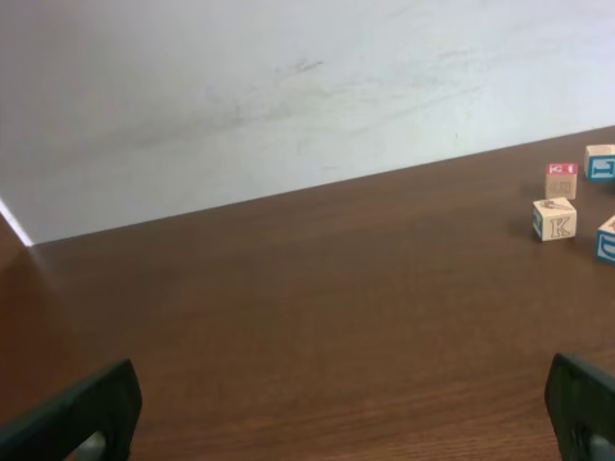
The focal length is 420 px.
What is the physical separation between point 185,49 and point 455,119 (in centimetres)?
37.8

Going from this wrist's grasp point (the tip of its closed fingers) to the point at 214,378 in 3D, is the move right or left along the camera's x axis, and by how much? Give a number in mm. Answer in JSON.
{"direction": "left", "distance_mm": 84}

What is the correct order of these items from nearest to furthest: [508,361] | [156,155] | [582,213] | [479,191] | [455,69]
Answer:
[508,361], [582,213], [479,191], [455,69], [156,155]

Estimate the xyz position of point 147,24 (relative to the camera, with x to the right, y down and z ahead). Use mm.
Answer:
(-203, -263, 550)

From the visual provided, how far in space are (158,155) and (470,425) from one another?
1.819ft

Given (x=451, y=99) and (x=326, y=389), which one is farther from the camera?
(x=451, y=99)

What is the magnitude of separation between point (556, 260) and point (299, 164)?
0.380m

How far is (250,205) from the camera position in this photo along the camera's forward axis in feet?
2.107

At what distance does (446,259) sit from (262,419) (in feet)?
0.739

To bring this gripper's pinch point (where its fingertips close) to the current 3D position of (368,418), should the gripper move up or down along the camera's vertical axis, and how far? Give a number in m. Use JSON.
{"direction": "down", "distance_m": 0.093}

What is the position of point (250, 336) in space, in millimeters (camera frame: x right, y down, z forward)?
(-51, 96, 384)

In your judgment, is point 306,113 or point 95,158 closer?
point 306,113

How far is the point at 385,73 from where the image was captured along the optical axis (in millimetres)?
550

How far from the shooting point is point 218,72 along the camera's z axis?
0.570 metres

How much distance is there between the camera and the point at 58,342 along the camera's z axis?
0.460 metres

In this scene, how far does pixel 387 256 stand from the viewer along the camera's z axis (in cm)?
43.2

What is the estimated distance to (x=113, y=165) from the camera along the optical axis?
0.653m

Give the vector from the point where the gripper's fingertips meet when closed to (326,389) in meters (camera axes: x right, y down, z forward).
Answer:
(0.007, 0.085, 0.213)

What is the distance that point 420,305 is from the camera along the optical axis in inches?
14.09

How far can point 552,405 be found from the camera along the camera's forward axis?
0.290 ft

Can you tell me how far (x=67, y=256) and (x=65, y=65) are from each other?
0.271 m

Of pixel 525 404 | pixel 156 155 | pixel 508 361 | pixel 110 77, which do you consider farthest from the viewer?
pixel 156 155

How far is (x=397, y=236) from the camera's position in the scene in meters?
0.461

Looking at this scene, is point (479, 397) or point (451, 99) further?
point (451, 99)

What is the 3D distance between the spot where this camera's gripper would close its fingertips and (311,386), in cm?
23.6

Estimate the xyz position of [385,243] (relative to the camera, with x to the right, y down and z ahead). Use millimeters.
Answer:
(86, 15, 455)

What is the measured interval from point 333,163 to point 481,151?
21.9 cm
